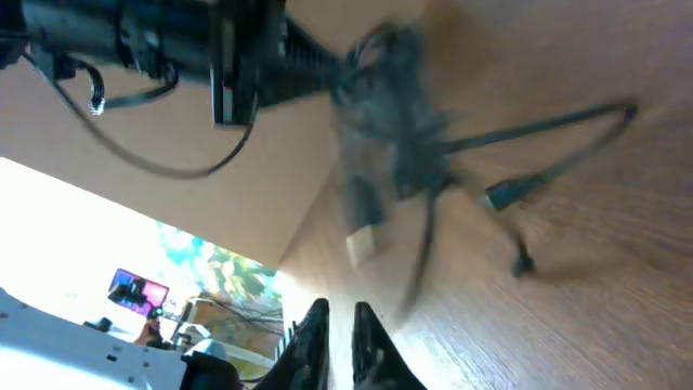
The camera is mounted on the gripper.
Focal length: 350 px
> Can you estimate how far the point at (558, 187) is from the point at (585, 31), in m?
about 0.169m
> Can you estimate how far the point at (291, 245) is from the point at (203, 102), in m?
about 0.391m
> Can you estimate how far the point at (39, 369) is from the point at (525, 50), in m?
about 0.567m
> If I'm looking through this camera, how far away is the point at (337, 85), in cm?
about 27.0cm
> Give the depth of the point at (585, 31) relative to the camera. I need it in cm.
about 32.8cm
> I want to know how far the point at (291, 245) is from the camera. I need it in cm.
about 87.7cm
